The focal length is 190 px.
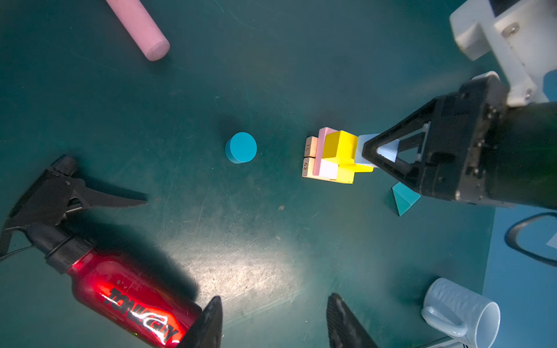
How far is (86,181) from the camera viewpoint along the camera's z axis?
0.185m

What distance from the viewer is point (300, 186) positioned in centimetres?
27.8

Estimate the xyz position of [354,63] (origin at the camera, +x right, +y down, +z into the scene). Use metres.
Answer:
(0.121, -0.184, 0.296)

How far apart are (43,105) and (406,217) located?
51.1 centimetres

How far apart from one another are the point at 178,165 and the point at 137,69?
0.308ft

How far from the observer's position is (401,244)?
37.7 cm

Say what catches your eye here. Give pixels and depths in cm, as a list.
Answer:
- tan bars (310, 147): 26.3 cm
- red bottle (126, 289): 17.0 cm

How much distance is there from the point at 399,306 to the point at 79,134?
1.793ft

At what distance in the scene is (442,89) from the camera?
0.386m

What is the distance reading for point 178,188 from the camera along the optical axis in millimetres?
217

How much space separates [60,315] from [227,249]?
16.3cm

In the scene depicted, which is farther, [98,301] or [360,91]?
[360,91]

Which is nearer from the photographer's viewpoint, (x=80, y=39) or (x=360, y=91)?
(x=80, y=39)

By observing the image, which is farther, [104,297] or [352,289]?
[352,289]

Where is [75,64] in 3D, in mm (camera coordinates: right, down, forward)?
(-178, -109, 175)

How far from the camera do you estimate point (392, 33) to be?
0.321 m

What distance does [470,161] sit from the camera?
0.361 ft

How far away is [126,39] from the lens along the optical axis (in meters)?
0.188
